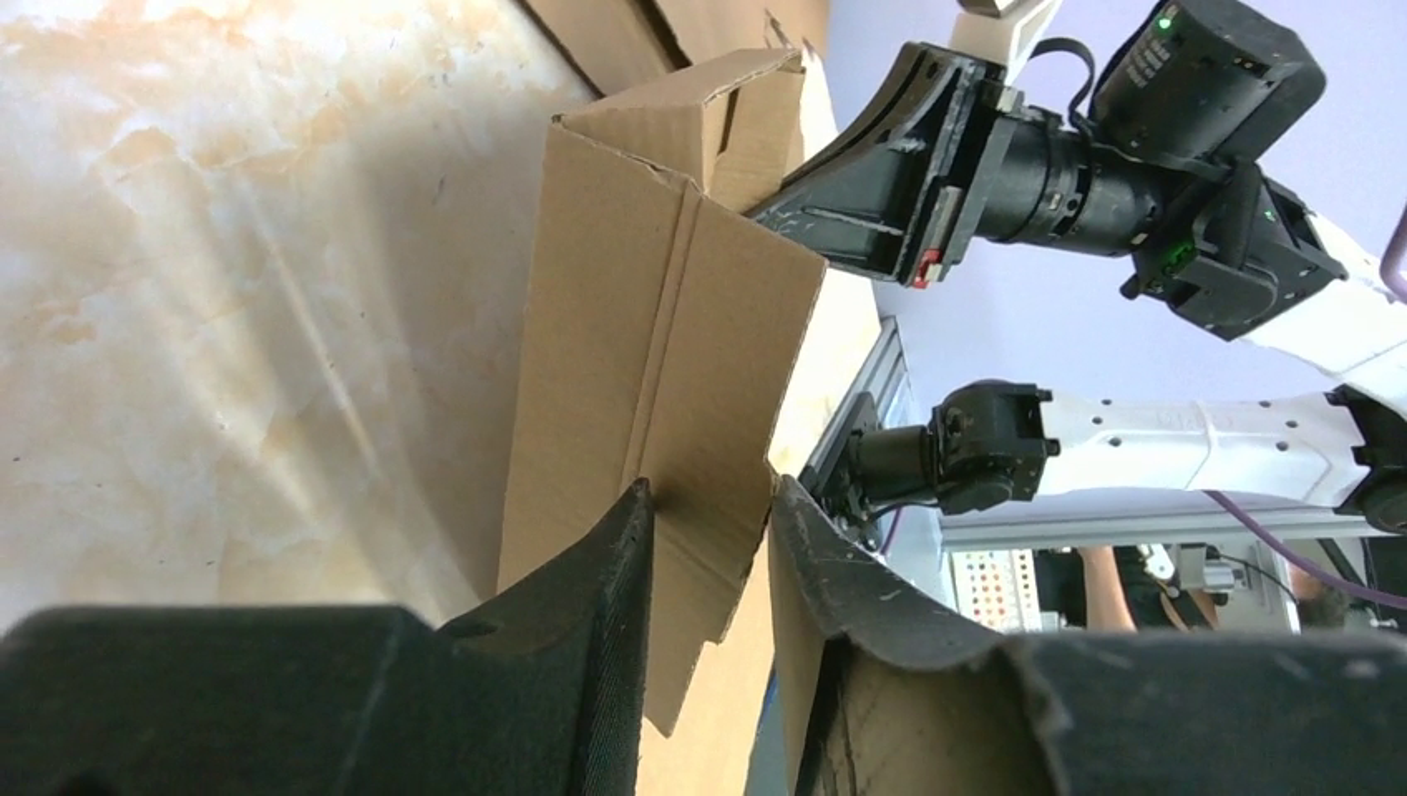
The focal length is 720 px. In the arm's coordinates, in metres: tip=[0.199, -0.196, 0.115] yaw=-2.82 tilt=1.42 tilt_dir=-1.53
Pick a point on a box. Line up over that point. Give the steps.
Box: pixel (628, 40)
Where the gripper would land: (378, 536)
Gap right in the image ≈ 0.080 m
Gap up in the image ≈ 0.260 m
Image right, in the arm's axes = (cos(yaw), sin(yaw)) = (cos(-2.82), sin(-2.82)) = (-0.949, -0.316)
Image up, in the arm's axes = (-sin(yaw), cos(yaw)) = (0.316, -0.949)
Move = gap right × image right + gap up × image up = 0.080 × (-0.949, -0.316) + 0.260 × (0.316, -0.949) = (0.006, -0.272) m
Target = tip + move = (0.199, -0.196) + (0.006, -0.272) = (0.205, -0.468) m
Length of the move = √(0.006² + (-0.272)²) = 0.272 m
Lined up to begin with (within 0.02 m)? 0.272 ≥ 0.02, so no
